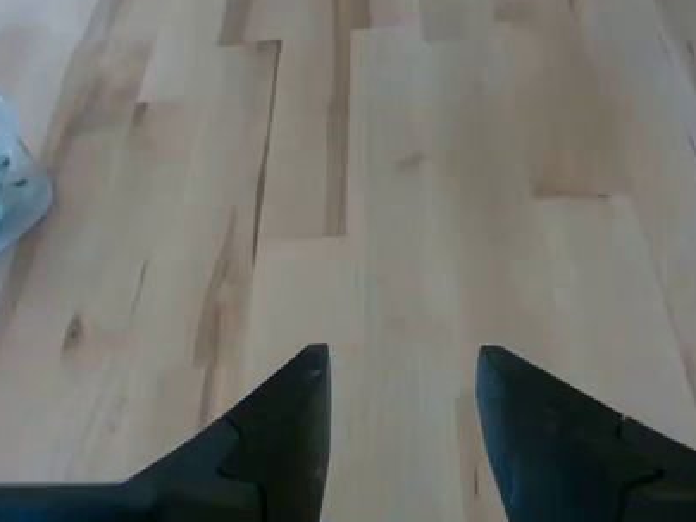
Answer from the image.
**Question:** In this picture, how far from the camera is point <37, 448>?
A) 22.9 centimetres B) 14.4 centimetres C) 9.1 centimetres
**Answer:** A

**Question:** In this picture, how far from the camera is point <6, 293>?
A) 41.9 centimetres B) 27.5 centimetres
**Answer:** B

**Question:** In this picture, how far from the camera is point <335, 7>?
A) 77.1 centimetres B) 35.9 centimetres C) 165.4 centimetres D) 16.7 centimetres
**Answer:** B

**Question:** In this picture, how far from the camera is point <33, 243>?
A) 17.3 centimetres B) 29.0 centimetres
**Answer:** B

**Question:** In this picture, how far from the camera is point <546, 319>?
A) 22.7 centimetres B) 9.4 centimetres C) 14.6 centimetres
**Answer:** A

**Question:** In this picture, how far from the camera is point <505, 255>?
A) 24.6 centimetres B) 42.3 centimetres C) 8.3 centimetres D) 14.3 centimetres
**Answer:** A

